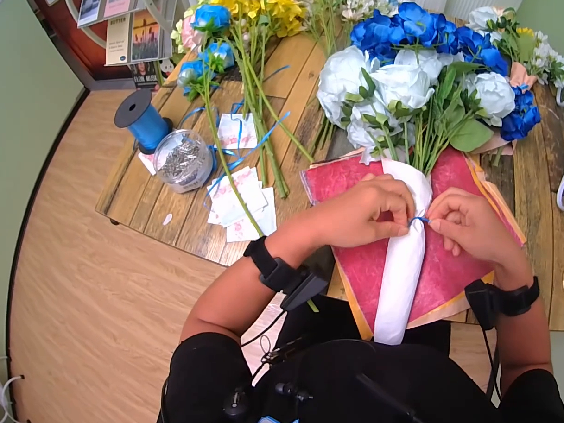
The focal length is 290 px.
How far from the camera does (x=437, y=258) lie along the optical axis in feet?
1.182

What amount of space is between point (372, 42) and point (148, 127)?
16.94 inches

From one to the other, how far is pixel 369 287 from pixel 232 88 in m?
0.465

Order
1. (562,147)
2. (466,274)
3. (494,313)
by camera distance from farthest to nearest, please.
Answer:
1. (562,147)
2. (466,274)
3. (494,313)

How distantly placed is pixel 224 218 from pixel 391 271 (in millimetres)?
258

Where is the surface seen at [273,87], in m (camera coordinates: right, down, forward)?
(-0.027, -0.248, 0.540)

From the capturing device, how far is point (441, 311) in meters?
0.335

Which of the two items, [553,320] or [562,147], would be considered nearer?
[553,320]

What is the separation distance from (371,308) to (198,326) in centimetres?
22.7

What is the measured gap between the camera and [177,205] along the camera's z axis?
18.54 inches

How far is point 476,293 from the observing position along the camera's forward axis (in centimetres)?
28.2

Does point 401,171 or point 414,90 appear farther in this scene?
point 401,171

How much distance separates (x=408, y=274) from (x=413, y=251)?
31 millimetres

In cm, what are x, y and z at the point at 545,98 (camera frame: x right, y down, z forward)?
(62.8, -28.3, 43.1)

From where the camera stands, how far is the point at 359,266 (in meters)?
0.376

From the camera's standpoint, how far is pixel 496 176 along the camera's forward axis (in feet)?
1.292

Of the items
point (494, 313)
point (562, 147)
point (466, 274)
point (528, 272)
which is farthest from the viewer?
point (562, 147)

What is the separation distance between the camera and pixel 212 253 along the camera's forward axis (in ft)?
1.414

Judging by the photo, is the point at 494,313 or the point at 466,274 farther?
the point at 466,274

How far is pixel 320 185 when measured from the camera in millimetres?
421

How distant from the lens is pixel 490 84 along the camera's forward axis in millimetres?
309

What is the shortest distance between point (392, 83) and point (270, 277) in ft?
0.909

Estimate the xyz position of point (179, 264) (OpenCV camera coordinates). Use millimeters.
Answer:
(-471, 236, 1221)
